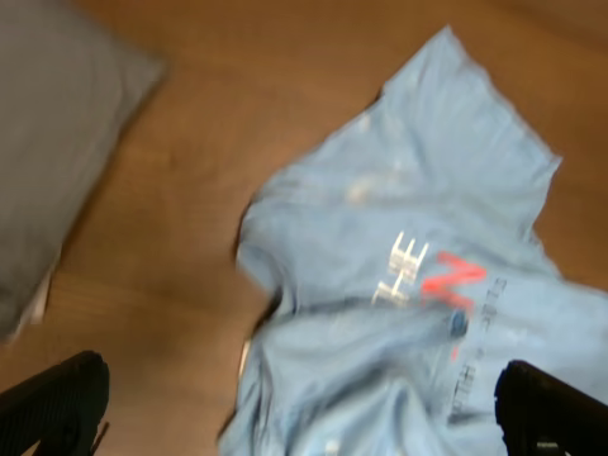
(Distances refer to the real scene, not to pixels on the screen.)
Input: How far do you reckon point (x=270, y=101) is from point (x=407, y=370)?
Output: about 27.9 centimeters
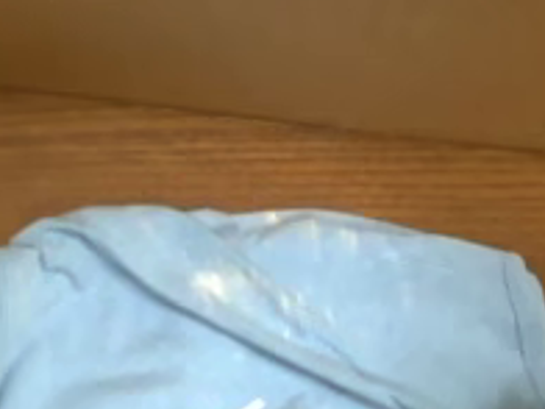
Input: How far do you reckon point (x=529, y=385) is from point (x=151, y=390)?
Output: about 20.7 centimeters
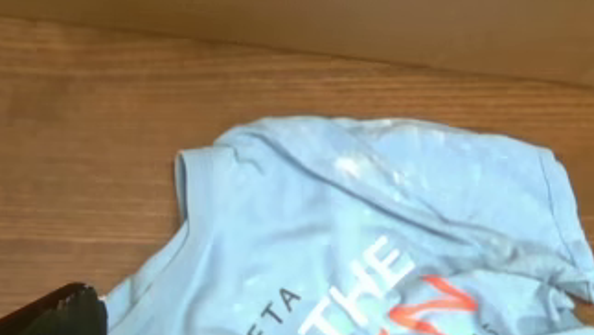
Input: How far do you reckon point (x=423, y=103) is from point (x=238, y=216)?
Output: about 18.5 centimeters
